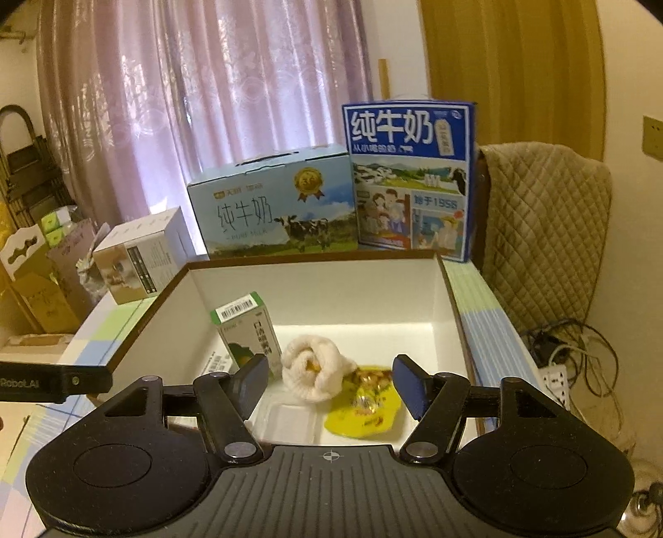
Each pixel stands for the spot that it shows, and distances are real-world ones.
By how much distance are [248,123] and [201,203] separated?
1.006m

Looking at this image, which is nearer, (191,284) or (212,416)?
(212,416)

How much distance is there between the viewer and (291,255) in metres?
0.386

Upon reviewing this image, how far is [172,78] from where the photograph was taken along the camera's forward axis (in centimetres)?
105.6

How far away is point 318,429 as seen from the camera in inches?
12.08

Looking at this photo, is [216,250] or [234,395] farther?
[216,250]

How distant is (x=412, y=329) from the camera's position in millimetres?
409

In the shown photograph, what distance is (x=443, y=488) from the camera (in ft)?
0.149

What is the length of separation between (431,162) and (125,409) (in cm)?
50.0

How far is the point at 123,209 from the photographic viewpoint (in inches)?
55.89

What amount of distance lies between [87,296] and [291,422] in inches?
47.98

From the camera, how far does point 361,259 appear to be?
370 millimetres

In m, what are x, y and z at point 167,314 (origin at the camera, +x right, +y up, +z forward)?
(-0.211, -0.036, 0.360)

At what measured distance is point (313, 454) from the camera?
2.23 inches

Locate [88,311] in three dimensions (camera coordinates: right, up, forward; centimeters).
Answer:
(-102.4, -10.3, 101.8)

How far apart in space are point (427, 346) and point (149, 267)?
509mm

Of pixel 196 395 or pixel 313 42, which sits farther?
pixel 313 42
